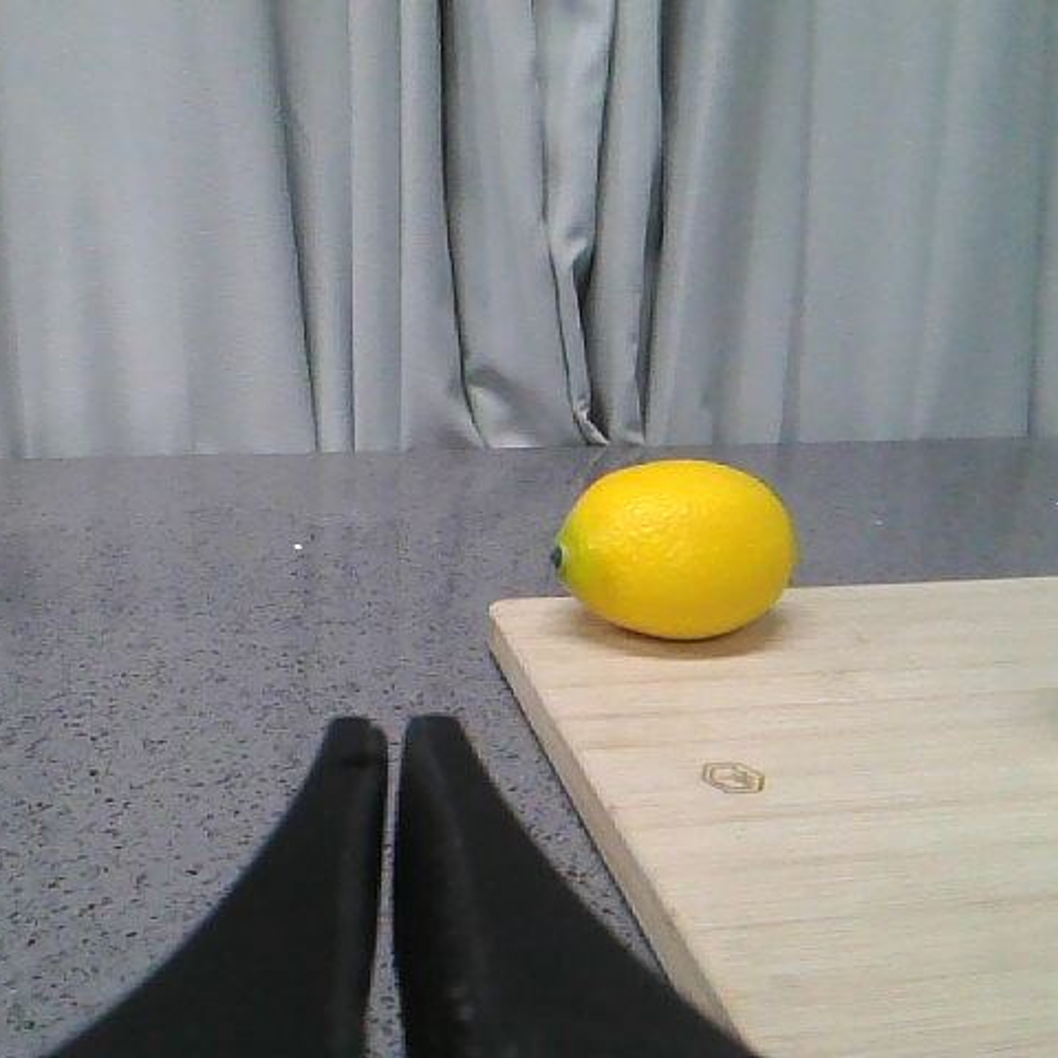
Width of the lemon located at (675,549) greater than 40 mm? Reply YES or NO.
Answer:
YES
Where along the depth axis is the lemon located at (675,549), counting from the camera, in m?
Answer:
Approximately 0.368 m
